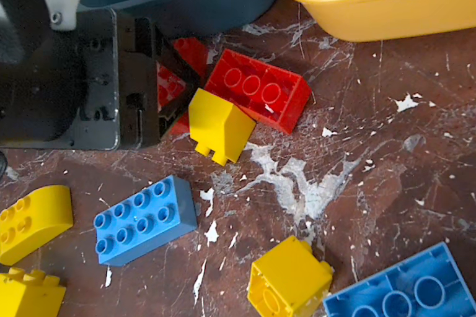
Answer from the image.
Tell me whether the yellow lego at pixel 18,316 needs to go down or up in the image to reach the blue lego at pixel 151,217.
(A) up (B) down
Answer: (A) up
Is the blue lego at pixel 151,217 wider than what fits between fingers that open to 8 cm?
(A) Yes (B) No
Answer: (B) No
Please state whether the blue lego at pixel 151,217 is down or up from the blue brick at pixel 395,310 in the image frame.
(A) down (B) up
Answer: (B) up
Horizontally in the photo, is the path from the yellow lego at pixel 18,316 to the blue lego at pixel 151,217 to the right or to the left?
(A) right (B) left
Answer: (A) right
